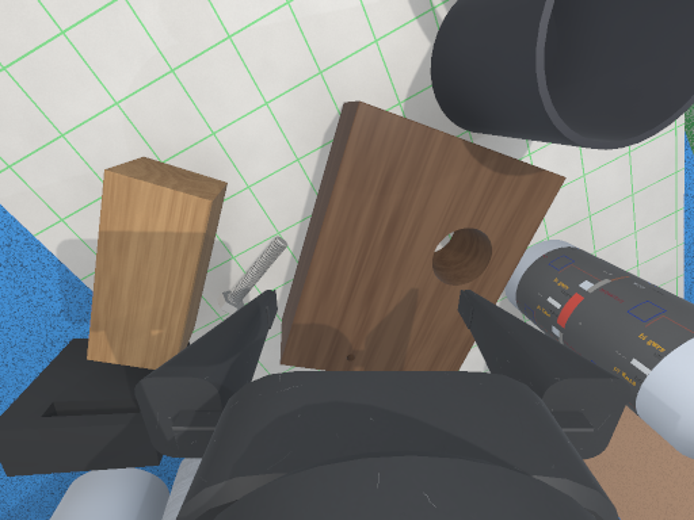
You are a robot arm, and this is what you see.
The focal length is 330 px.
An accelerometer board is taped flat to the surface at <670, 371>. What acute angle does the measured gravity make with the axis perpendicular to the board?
Approx. 90°
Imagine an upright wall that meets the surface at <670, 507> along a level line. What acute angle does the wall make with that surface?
Approx. 0°
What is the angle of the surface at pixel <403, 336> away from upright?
Approx. 90°
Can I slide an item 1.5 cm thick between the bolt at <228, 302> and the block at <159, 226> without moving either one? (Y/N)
N
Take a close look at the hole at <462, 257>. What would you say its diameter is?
Approx. 3.7 cm
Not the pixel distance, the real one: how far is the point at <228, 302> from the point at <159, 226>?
Approx. 7.5 cm
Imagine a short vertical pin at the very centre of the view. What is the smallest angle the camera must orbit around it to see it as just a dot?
Approx. 26°
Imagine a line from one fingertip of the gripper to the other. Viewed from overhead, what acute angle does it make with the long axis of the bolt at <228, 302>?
Approx. 48°
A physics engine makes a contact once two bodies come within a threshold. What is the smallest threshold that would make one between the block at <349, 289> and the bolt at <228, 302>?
Approx. 1.1 cm
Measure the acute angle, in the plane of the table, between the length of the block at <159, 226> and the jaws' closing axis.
Approx. 69°
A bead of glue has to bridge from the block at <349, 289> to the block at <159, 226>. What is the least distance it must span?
Approx. 5.5 cm
